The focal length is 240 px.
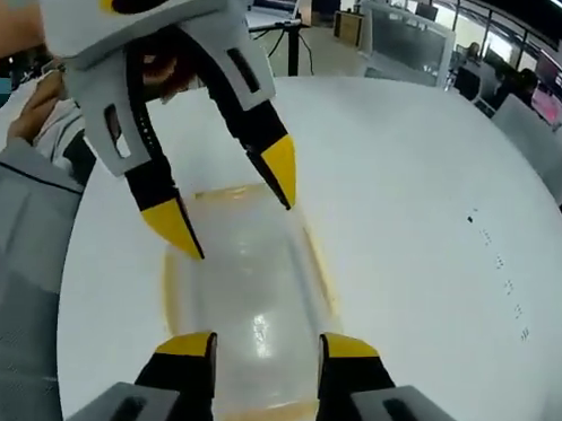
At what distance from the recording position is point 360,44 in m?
3.679

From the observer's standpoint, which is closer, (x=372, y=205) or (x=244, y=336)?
(x=244, y=336)

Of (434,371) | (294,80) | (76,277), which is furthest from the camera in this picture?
(294,80)

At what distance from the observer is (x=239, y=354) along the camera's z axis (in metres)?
0.182

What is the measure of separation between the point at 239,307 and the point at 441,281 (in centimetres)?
23.3

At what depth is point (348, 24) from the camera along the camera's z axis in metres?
3.506

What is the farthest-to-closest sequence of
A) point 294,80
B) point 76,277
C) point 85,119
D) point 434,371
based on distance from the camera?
point 294,80 > point 76,277 > point 434,371 > point 85,119

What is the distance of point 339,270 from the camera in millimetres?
237

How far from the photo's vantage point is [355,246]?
0.255 metres

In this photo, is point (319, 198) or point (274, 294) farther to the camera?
point (319, 198)

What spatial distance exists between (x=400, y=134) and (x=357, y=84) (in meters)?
0.242

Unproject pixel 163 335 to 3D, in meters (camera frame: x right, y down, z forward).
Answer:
(-0.112, 0.121, 0.185)

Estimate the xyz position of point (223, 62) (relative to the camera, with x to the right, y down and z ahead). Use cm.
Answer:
(-2.7, -7.4, 9.9)

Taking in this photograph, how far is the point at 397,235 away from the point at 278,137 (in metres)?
0.211

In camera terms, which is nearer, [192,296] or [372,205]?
[192,296]

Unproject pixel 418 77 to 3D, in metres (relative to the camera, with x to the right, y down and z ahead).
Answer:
(0.686, -0.653, 0.885)

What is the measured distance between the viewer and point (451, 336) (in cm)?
18.5

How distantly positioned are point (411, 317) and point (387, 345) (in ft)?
0.135

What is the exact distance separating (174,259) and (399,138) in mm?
422

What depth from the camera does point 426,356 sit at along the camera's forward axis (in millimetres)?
176

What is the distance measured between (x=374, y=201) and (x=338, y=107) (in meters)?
0.252

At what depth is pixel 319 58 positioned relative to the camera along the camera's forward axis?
281.6 centimetres

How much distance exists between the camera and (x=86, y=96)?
73 mm
